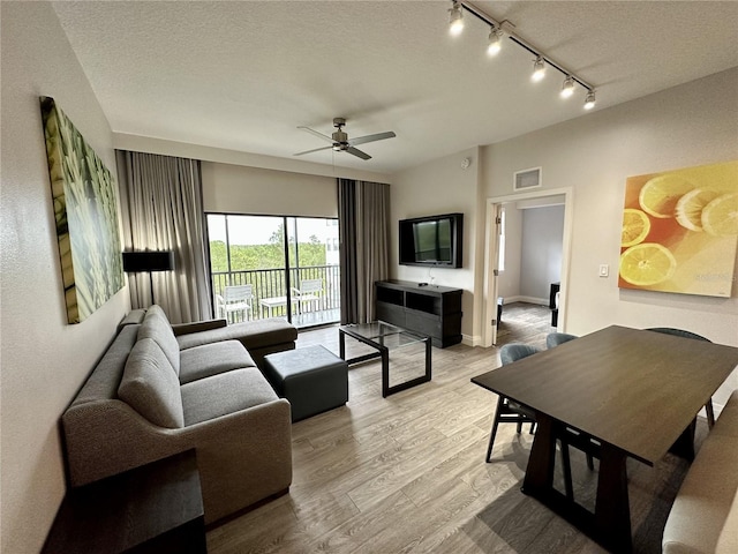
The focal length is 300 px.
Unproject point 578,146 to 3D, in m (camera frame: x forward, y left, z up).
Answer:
(3.06, -2.15, 1.34)

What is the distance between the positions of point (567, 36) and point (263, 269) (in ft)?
15.1

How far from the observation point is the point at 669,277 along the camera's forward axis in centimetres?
254

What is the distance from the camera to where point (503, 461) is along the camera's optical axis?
79.4 inches

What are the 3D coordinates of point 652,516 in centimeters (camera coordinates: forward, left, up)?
(158, -150, -126)

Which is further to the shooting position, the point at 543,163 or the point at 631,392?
the point at 543,163

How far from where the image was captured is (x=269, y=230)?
4.83m

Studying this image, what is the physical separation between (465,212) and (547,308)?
3.71m

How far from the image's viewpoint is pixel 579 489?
176cm

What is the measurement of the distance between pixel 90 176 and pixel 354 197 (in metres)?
3.72

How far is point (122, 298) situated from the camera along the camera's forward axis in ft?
9.68

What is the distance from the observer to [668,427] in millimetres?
1185

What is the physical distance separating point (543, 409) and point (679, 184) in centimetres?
250

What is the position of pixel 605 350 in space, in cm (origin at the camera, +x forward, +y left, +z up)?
(199, -158, -49)

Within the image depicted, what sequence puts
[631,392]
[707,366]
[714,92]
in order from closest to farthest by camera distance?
[631,392], [707,366], [714,92]

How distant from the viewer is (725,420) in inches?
62.8

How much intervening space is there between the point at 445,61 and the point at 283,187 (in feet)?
10.4

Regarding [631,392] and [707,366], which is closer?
[631,392]

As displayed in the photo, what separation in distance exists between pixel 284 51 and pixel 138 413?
221cm

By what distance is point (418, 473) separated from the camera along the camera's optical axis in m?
1.92

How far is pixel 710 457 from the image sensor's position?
52.8 inches

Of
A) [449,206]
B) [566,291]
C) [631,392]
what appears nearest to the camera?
[631,392]

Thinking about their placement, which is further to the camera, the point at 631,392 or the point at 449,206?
the point at 449,206
